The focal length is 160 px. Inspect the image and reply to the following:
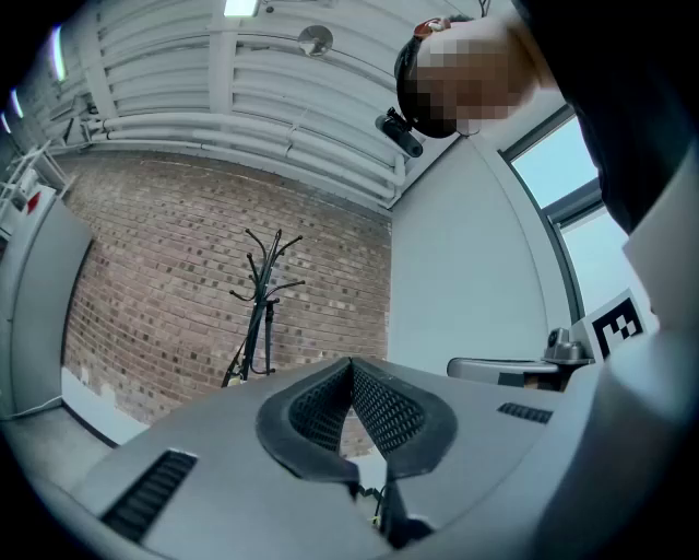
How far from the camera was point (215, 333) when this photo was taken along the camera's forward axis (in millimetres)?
802

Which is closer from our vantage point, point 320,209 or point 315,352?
point 315,352

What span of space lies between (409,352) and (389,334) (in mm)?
249

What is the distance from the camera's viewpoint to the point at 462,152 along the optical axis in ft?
3.342

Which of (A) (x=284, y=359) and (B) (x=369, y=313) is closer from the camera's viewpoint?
(A) (x=284, y=359)

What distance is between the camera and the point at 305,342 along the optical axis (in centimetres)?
101.3

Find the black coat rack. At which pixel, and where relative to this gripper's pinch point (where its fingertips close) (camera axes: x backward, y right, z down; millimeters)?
(262,306), offset (-578, -397, 74)

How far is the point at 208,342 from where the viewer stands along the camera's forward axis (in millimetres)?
766

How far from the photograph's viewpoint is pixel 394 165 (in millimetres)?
1468

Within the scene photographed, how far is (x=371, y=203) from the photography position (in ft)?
5.474

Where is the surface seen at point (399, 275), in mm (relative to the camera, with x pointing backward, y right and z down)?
(-1395, 436, -30)

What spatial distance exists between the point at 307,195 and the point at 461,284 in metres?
1.397

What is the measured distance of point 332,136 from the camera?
1.242 metres

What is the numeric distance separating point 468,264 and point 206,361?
1.662 metres

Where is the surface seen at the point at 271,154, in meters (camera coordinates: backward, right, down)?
(-1.107, -0.644, -1.029)

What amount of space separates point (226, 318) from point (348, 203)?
1407 mm

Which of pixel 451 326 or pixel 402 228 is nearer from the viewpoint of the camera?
pixel 451 326

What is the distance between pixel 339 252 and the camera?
132.3 cm
